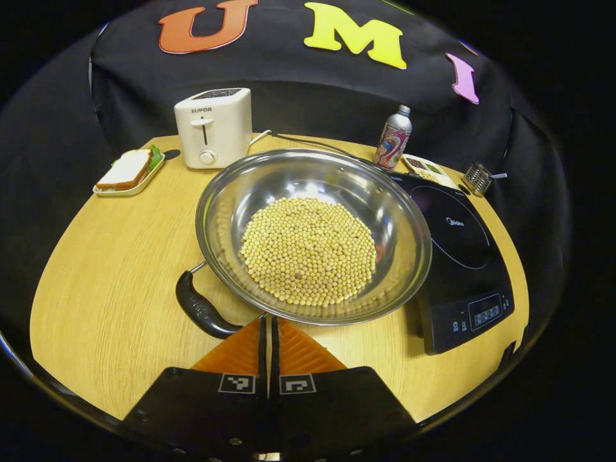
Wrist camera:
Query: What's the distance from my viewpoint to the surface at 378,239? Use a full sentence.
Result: Relative to the camera, the surface at 378,239 sits at a depth of 0.267 m.
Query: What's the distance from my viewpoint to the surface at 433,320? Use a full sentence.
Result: Relative to the camera, the surface at 433,320 sits at a depth of 0.166 m.
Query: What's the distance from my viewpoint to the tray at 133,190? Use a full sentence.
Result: Relative to the camera, the tray at 133,190 sits at a depth of 0.255 m.
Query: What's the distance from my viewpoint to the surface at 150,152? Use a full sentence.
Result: Relative to the camera, the surface at 150,152 sits at a depth of 0.300 m.
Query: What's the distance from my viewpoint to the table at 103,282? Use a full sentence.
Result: Relative to the camera, the table at 103,282 sits at a depth of 0.156 m.
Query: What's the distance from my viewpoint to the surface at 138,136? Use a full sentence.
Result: Relative to the camera, the surface at 138,136 sits at a depth of 0.437 m.
